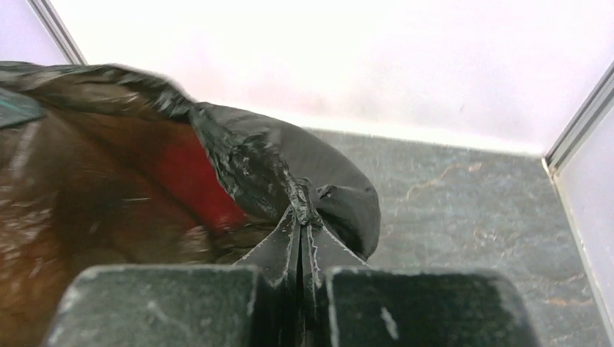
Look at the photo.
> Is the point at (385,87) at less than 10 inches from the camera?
nope
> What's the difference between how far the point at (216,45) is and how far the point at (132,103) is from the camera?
Roughly 19 inches.
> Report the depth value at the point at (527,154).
It's 27 inches away.
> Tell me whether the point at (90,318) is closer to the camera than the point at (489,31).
yep
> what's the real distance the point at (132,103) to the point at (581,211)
It comes to 28 inches.
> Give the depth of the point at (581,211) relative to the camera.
The depth is 22 inches.
